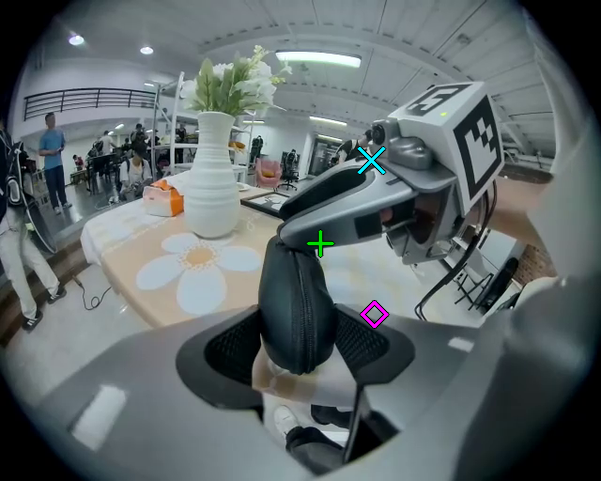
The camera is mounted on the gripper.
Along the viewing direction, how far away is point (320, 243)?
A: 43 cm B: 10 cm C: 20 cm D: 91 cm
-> B
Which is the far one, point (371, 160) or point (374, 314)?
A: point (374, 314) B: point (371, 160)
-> B
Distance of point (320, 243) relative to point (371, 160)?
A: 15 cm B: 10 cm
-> B
